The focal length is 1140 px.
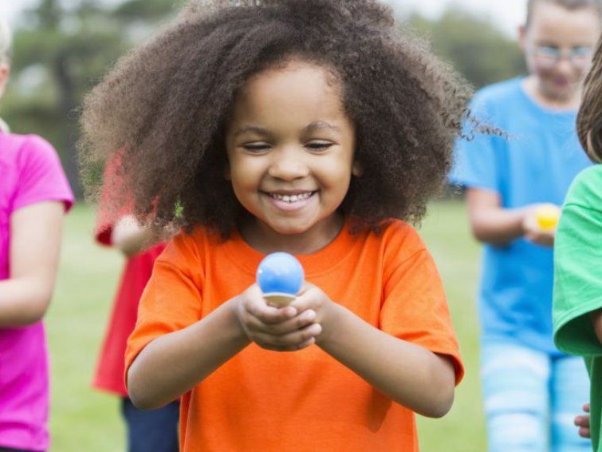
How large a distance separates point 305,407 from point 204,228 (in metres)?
0.52

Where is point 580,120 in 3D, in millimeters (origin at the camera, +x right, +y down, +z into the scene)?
(752, -282, 3055)

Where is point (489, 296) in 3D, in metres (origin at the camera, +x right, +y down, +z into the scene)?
(0.73, 0.27, 4.39)

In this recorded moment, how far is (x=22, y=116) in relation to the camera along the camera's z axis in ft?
218

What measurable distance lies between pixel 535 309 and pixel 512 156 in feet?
2.00

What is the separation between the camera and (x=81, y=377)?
8867 millimetres

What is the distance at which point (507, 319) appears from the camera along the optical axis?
426 cm

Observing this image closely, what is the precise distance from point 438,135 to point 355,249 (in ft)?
1.18

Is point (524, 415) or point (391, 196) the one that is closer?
point (391, 196)

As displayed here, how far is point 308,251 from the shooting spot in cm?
278

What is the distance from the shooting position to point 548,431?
4083mm

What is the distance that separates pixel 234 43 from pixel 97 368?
2.56 metres

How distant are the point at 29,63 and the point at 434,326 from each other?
66499mm

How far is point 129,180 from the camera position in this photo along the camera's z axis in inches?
111

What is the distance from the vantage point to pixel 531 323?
13.8ft

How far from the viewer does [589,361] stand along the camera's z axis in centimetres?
299

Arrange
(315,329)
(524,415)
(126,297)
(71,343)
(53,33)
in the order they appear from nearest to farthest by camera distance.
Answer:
(315,329) < (524,415) < (126,297) < (71,343) < (53,33)

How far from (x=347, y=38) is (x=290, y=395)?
33.2 inches

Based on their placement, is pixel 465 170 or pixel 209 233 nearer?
pixel 209 233

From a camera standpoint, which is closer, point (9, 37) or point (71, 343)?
point (9, 37)

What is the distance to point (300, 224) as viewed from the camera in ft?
8.60

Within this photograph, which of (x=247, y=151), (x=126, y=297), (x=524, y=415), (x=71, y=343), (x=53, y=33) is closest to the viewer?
(x=247, y=151)

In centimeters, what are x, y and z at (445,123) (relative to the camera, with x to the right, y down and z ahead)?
(36, -26, 286)
